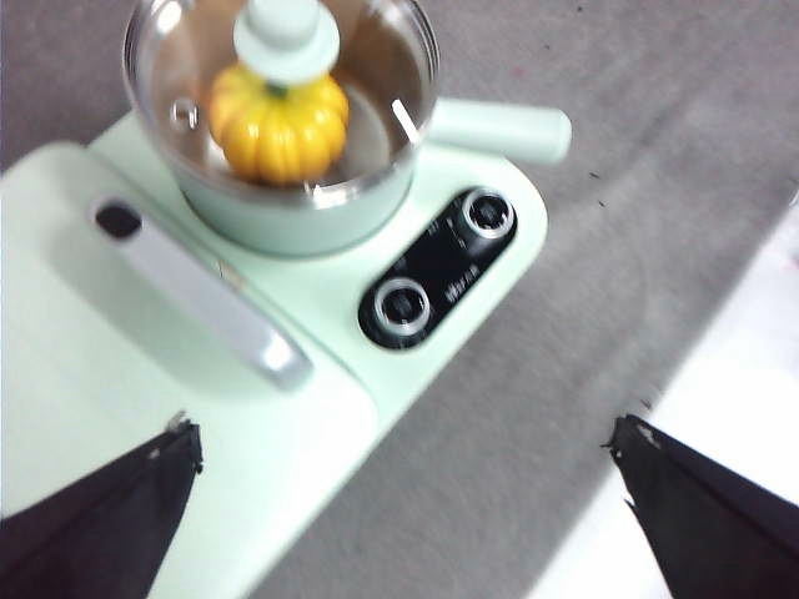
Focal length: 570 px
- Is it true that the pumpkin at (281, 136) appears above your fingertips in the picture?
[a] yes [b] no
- a
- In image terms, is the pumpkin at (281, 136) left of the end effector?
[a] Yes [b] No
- a
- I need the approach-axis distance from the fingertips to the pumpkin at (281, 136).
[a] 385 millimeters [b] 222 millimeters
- b
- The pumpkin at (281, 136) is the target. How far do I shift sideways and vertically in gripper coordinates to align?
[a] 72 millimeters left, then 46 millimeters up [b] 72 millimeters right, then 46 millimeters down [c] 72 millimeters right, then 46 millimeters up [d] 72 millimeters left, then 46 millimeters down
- a
